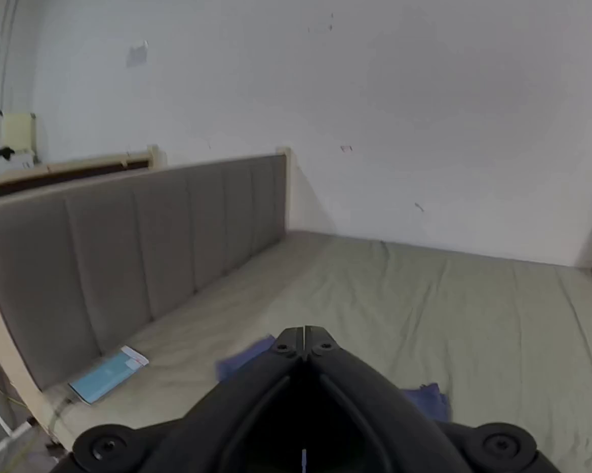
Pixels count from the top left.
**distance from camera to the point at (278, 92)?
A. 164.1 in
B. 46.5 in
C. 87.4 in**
B

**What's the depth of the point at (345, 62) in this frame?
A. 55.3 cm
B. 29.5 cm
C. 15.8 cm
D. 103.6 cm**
D

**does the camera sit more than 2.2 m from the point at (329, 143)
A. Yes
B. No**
B

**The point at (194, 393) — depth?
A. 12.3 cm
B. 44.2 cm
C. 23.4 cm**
B

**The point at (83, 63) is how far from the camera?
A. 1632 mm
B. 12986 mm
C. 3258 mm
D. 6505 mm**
A

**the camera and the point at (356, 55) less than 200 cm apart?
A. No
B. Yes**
B

